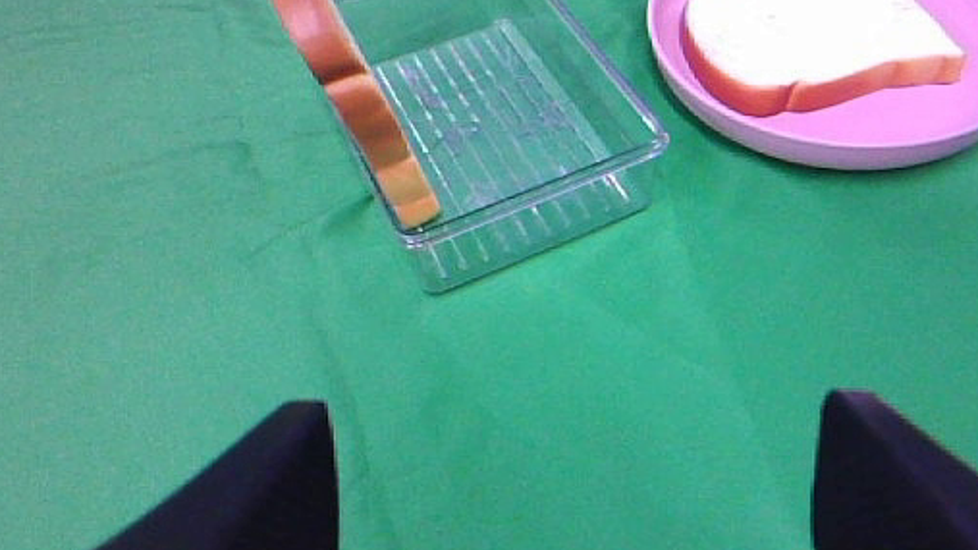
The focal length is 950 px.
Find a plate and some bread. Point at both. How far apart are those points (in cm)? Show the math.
Plate: at (894, 128), depth ≈ 49.6 cm
Bread: at (809, 33), depth ≈ 51.8 cm
Difference in the image plane ≈ 6.6 cm
Depth difference = 51.8 - 49.6 = 2.2 cm
Total distance = sqrt(difference in the image plane^2 + depth difference^2) = sqrt(6.6^2 + 2.2^2) = 7.0 cm
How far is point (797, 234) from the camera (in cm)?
45.8
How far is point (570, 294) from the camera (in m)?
0.441
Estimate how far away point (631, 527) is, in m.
0.368
